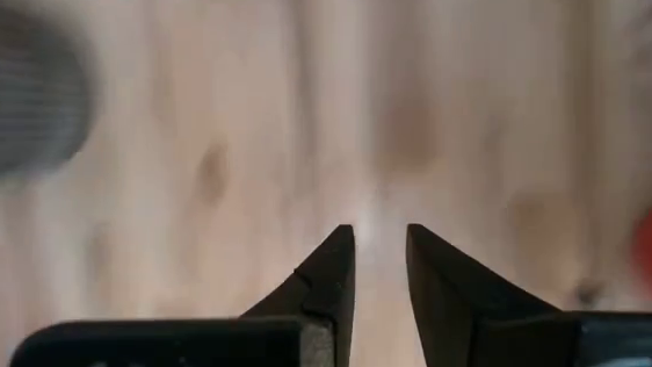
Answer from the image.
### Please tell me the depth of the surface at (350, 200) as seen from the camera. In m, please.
Maybe 0.249 meters.

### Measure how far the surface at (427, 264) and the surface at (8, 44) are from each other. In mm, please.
I'd say 257 millimeters.

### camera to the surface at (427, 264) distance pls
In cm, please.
The surface at (427, 264) sits about 8.1 centimeters away.

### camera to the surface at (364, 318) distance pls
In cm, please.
That's 25.9 centimeters.

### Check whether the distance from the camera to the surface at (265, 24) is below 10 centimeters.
no

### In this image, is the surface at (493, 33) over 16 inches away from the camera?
no

